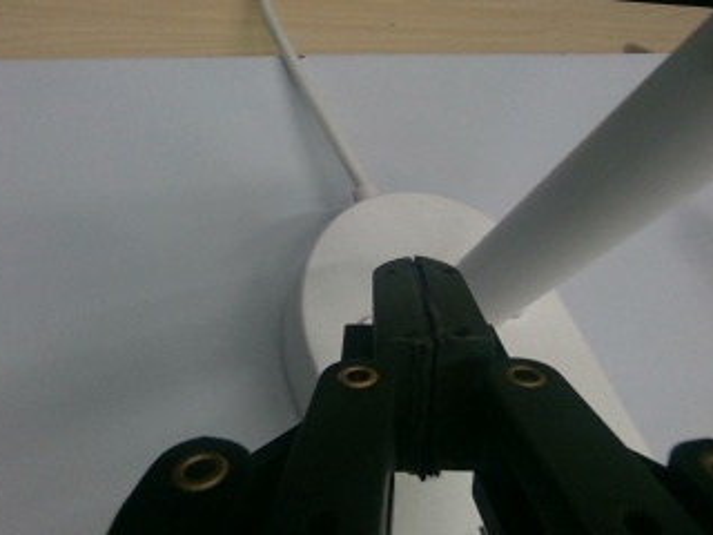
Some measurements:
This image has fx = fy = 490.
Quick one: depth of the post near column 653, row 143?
It's 8.3 cm away.
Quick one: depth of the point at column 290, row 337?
It's 15.7 cm away.
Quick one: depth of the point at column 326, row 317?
It's 14.6 cm away.
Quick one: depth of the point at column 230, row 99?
It's 21.4 cm away.
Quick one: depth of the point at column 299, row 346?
It's 14.9 cm away.
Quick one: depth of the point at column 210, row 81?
It's 21.5 cm away.
